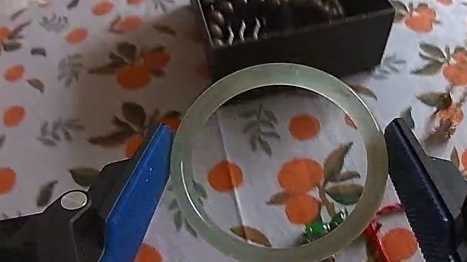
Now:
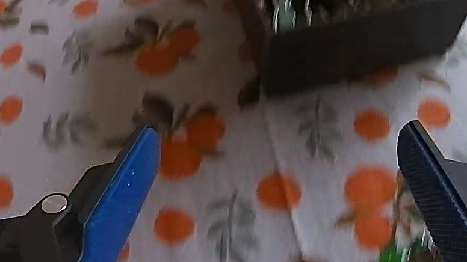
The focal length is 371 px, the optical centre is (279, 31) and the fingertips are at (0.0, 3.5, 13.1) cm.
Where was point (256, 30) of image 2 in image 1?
[210, 51]
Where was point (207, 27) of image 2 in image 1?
[175, 51]
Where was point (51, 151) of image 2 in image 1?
[48, 148]
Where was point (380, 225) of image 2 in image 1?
[307, 205]
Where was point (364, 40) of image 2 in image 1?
[294, 56]
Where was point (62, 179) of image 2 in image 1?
[58, 170]
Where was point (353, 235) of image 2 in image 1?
[284, 212]
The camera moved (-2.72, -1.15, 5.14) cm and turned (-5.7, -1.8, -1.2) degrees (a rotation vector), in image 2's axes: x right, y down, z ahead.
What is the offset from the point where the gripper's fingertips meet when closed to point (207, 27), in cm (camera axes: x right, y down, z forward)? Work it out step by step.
Same point in image 1: (175, 51)
Lens distortion: too large to triangulate
Depth: about 24.0 cm
Right of the camera = (x - centre x) * depth / focal length = (207 - 279) * 24.0 / 371 = -4.7 cm
Down from the camera = (y - centre y) * depth / focal length = (27 - 31) * 24.0 / 371 = -0.3 cm
Offset = (right, down, depth) - fingertips = (-4.7, -0.3, 24.0) - (0.0, 3.5, 13.1) = (-4.7, -3.8, 10.9) cm
Between the fingers? no
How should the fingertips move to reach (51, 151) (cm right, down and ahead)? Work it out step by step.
Same point in image 1: (48, 148)
Lens distortion: noticeable, but triangulation still works here
Without the rotation = (48, 148) rotated by (5.7, 1.8, 1.2) degrees = (67, 102)
Shift in y = 102 - 151 = -49 px
Pixels from centre = 102 - 31 = 71 px
Depth = (focal length * move down - pixels from centre * move ahead) / shift = (371 * (-1.15) - 71 * 5.14) / (-49) = (-426.65 - 364.94) / (-49) = -791.59 / (-49) = 16.2 cm
Right of the camera: about -12.1 cm
Down from the camera: about 6.4 cm
Offset = (right, down, depth) - fingertips = (-12.1, 6.4, 16.2) - (0.0, 3.5, 13.1) = (-12.1, 2.9, 3.1) cm
Between the fingers? no
